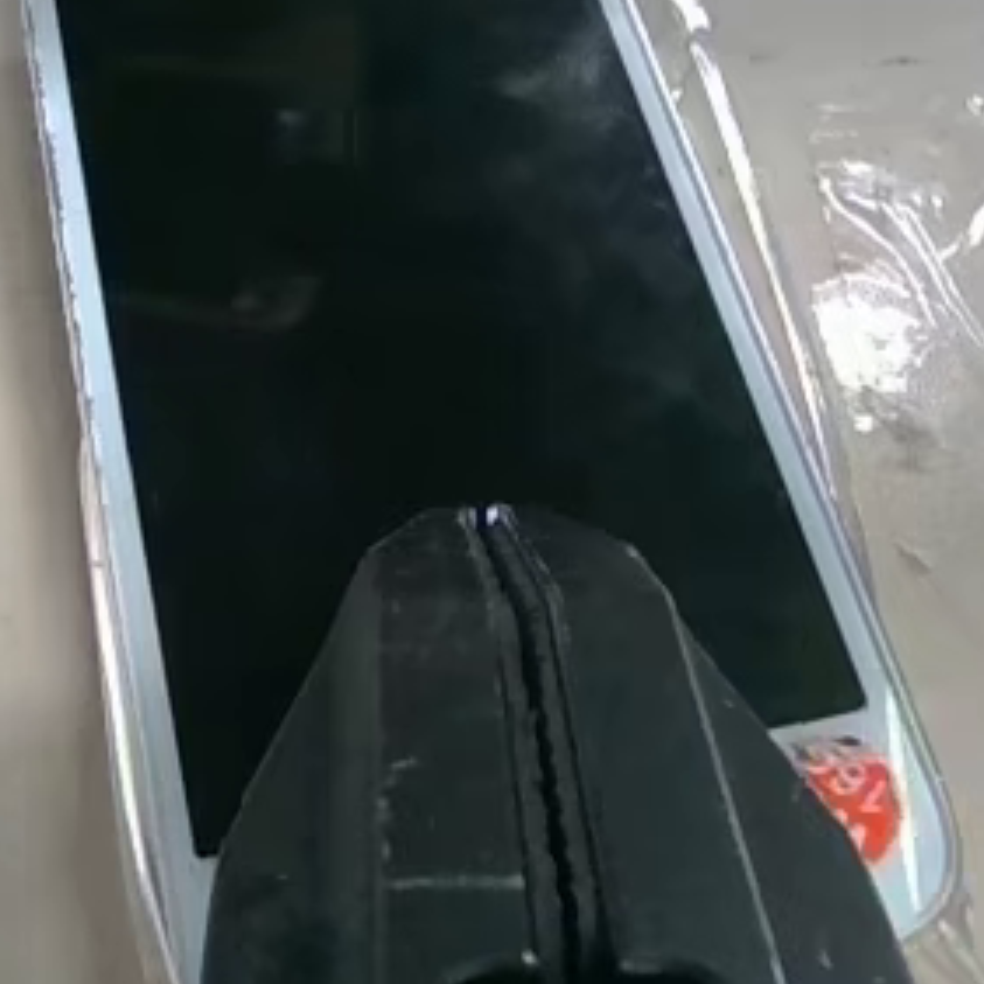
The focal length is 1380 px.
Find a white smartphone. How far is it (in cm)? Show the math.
Pixel: (397, 257)
Endpoints: (87, 423), (762, 343)
Apparent size = √((762 − 87)² + (423 − 343)²) = 680 px
Real size ≈ 5.8 cm
Distance = focal length × real size / apparent size = 1380 × 5.8 / 680 = 11.8 cm
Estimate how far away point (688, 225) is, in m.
0.123
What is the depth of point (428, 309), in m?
0.119
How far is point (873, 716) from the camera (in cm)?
10.1
